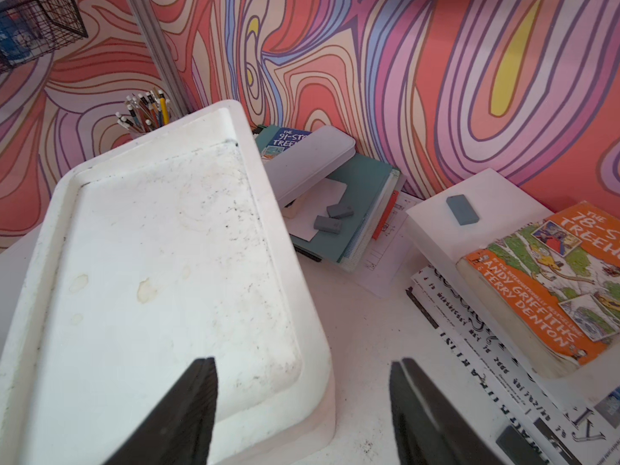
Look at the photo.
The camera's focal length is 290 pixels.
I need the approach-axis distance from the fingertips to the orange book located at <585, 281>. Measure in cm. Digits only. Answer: 18.2
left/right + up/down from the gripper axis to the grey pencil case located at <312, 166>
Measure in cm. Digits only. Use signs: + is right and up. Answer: [0.2, -7.0]
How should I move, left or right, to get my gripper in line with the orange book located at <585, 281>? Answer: right
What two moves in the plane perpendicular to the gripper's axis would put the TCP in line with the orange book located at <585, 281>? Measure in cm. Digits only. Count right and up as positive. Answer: [29.5, -10.9]
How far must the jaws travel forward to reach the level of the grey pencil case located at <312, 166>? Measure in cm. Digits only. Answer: 43.0
